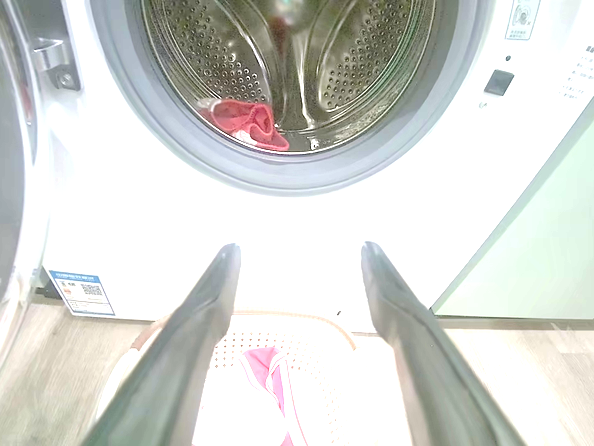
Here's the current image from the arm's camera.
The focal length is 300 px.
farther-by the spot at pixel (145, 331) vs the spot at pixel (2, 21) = 274 millimeters
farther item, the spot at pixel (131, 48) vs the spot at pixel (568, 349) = the spot at pixel (568, 349)
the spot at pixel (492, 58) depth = 289 millimeters
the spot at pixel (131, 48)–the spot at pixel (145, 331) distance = 328 millimeters
